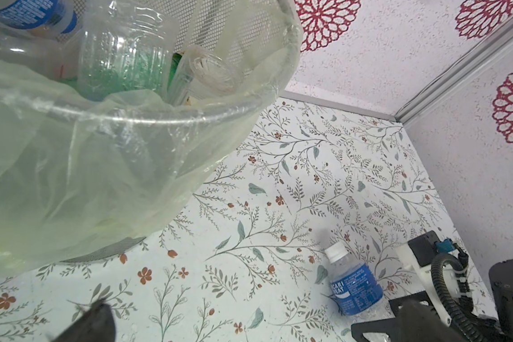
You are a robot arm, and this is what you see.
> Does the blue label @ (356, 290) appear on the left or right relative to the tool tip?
I'm going with right.
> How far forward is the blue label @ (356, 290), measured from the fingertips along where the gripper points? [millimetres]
The blue label @ (356, 290) is 221 millimetres ahead.
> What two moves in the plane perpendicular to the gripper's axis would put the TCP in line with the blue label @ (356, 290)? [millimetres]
Move 125 millimetres to the right and 262 millimetres down.
